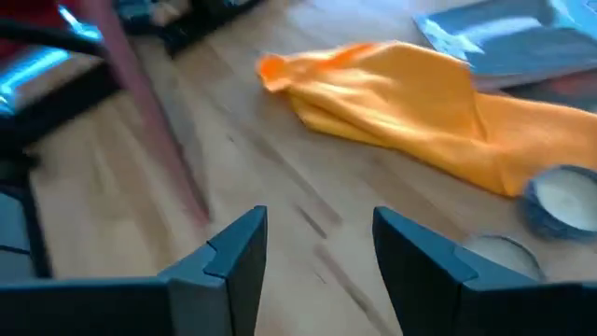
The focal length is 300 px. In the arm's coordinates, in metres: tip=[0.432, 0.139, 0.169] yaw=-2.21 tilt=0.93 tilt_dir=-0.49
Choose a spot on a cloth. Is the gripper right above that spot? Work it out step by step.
Cloth: pixel (401, 93)
Spot straight below the gripper: (353, 299)
Gap right in the image ≈ 0.077 m
Gap up in the image ≈ 0.214 m
Image right, in the arm's axes = (cos(yaw), sin(yaw)) = (cos(-2.21), sin(-2.21)) = (-0.597, -0.803)
Image up, in the arm's axes = (-sin(yaw), cos(yaw)) = (0.803, -0.597)
Move = gap right × image right + gap up × image up = 0.077 × (-0.597, -0.803) + 0.214 × (0.803, -0.597) = (0.126, -0.190) m
New position = tip + move = (0.432, 0.139) + (0.126, -0.190) = (0.558, -0.051) m
Distance to move = √(0.126² + (-0.190)²) = 0.228 m
Lined up (within 0.02 m)? 0.228 ≥ 0.02, so no
